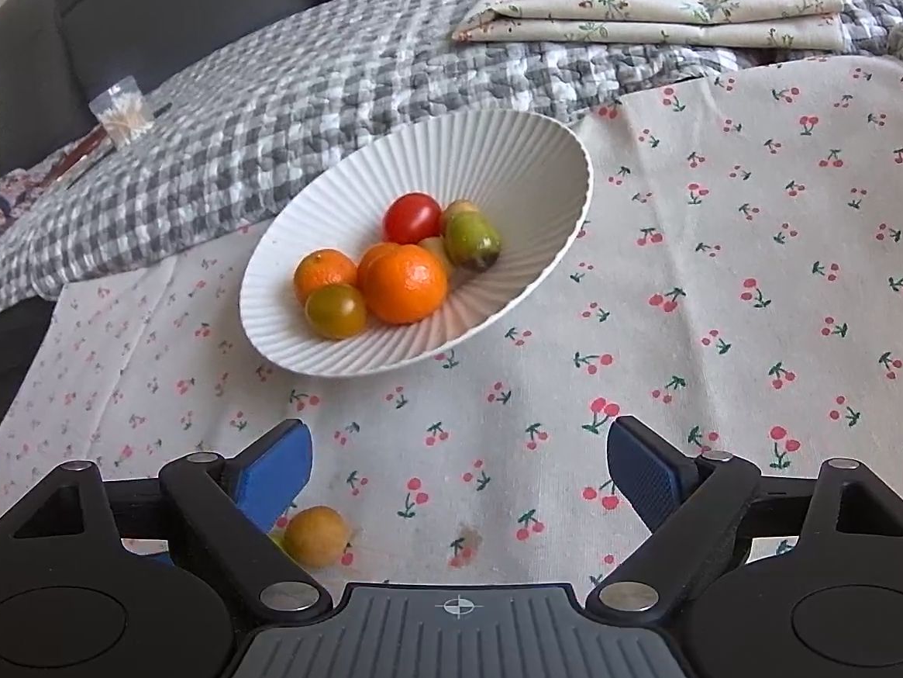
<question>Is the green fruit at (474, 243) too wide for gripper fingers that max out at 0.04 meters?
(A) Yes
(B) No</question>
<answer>(B) No</answer>
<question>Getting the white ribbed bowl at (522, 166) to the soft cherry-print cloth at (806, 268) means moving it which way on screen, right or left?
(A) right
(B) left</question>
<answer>(A) right</answer>
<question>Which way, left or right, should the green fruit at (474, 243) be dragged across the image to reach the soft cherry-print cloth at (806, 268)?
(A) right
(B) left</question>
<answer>(A) right</answer>
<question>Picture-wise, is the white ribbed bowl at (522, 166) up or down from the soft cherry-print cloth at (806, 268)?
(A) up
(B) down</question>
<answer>(A) up</answer>
